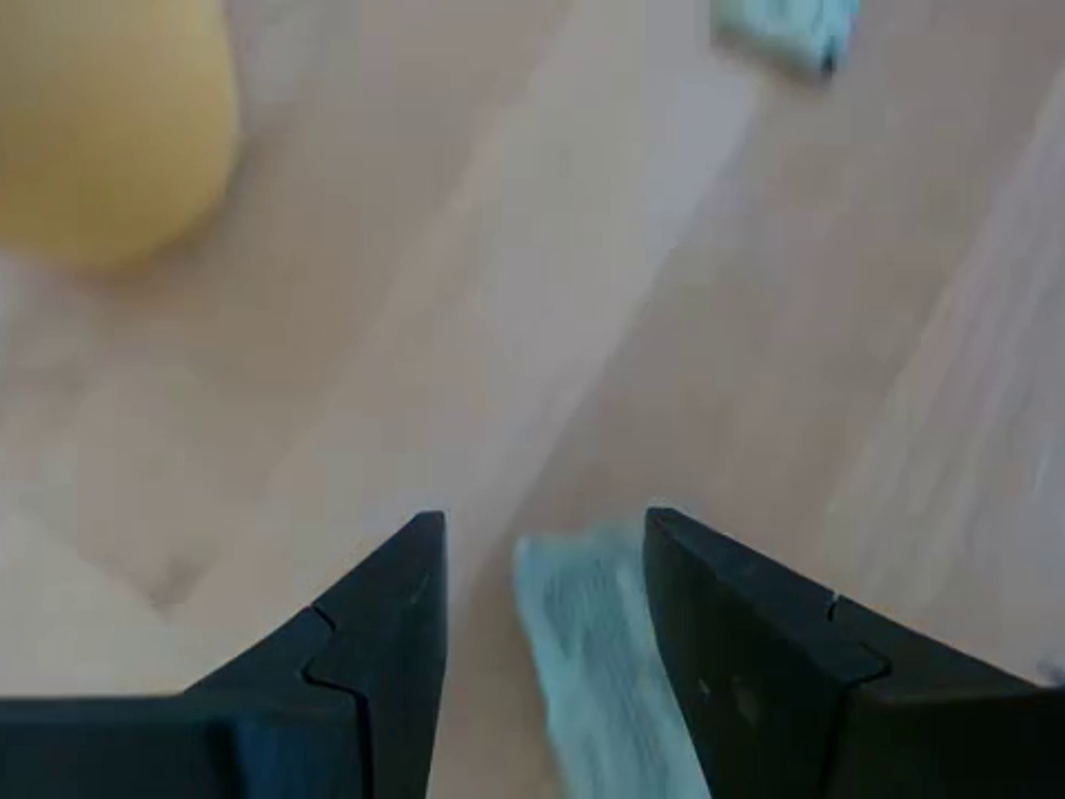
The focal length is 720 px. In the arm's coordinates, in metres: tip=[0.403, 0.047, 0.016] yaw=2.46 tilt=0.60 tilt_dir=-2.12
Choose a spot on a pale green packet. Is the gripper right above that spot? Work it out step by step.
Pale green packet: pixel (584, 644)
Going straight down, the gripper lands at: (540, 542)
Gap right in the image ≈ 0.007 m
Gap up in the image ≈ -0.017 m
Image right, in the arm's axes = (cos(yaw), sin(yaw)) = (cos(2.46), sin(2.46)) = (-0.777, 0.630)
Image up, in the arm's axes = (-sin(yaw), cos(yaw)) = (-0.630, -0.777)
Move = gap right × image right + gap up × image up = 0.007 × (-0.777, 0.630) + (-0.017) × (-0.630, -0.777) = (0.005, 0.018) m
New position = tip + move = (0.403, 0.047) + (0.005, 0.018) = (0.408, 0.065) m
Distance to move = √(0.005² + 0.018²) = 0.019 m
Lined up (within 0.02 m)? 0.019 < 0.02, so yes
